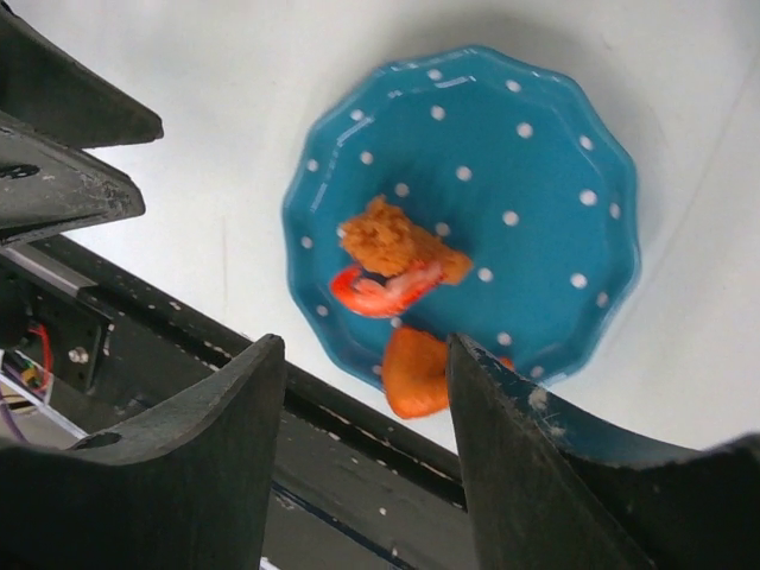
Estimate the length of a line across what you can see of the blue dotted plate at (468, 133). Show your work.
Physical size ≈ 19.2 cm
Edges: (284, 221), (634, 208)
Size in pixels = √((634 − 284)² + (221 − 208)²) = 350 px
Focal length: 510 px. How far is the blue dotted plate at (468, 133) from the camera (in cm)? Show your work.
Distance from the camera = focal length × physical size ÷ size in pixels = 510 × 19.2 ÷ 350 = 28.0 cm
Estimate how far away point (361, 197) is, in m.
0.309
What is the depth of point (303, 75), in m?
0.323
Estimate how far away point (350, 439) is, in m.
0.344
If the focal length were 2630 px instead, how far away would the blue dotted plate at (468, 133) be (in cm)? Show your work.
Distance from the camera = focal length × physical size ÷ size in pixels = 2630 × 19.2 ÷ 350 = 144.3 cm
